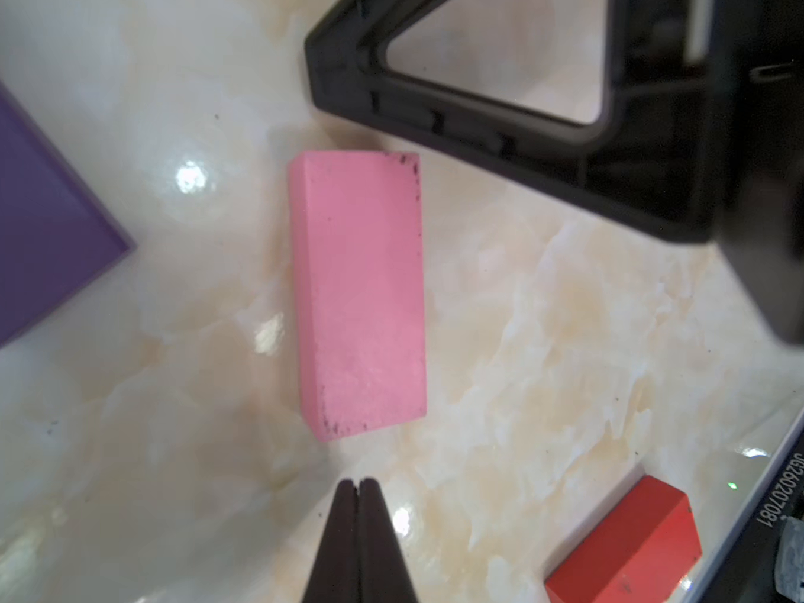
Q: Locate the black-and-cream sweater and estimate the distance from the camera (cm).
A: I can't find the black-and-cream sweater in this picture.
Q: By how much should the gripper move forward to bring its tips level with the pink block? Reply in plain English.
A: Approx. 1.7 cm.
